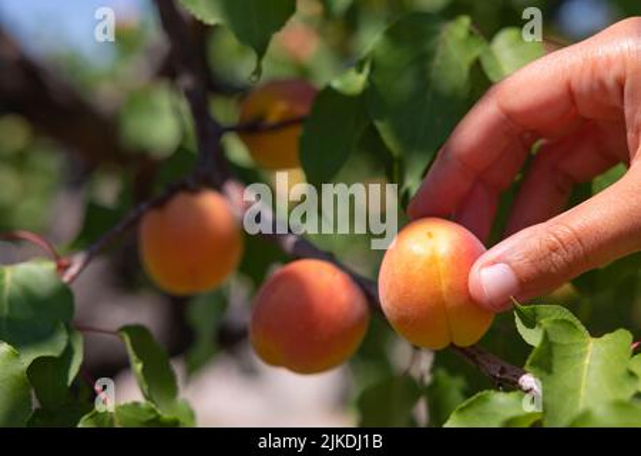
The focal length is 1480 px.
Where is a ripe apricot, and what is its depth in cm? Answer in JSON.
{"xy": [432, 285], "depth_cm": 53.2}
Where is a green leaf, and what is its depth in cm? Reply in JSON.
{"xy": [420, 84], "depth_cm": 61.6}
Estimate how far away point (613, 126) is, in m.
0.600
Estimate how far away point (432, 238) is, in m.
0.542
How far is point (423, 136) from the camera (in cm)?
60.7
